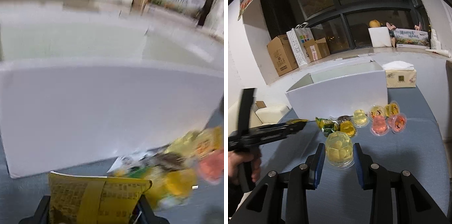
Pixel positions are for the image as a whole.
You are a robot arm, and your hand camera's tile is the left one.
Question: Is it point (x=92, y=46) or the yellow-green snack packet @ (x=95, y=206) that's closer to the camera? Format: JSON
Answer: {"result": "yellow-green snack packet @ (x=95, y=206)"}

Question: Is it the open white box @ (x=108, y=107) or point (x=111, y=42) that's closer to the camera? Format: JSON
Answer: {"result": "open white box @ (x=108, y=107)"}

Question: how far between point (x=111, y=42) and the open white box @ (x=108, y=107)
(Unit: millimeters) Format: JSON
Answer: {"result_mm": 228}

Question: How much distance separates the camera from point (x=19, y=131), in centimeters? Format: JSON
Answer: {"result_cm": 14.9}

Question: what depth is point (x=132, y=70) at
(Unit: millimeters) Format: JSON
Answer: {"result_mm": 164}

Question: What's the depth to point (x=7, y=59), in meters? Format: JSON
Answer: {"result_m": 0.293}

